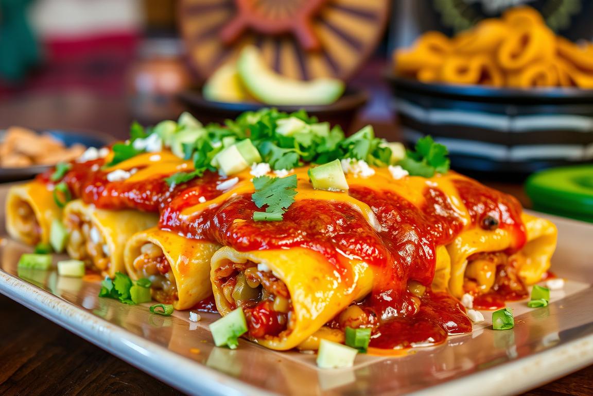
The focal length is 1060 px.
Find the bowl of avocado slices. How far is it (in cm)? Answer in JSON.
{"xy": [270, 93], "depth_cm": 79.1}
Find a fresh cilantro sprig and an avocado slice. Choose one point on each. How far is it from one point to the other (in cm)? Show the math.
Fresh cilantro sprig: at (124, 289), depth ≈ 54.7 cm
Avocado slice: at (283, 84), depth ≈ 79.4 cm
Offset in the image plane ≈ 15.9 cm
Depth offset = 79.4 − 54.7 = 24.7 cm
Total distance = √(offset in the image plane² + depth offset²) = √(15.9² + 24.7²) = 29.4 cm
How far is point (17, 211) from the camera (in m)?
0.657
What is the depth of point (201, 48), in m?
0.933
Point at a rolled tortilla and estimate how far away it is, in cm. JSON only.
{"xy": [301, 287], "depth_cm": 49.0}
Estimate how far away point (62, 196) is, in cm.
63.4
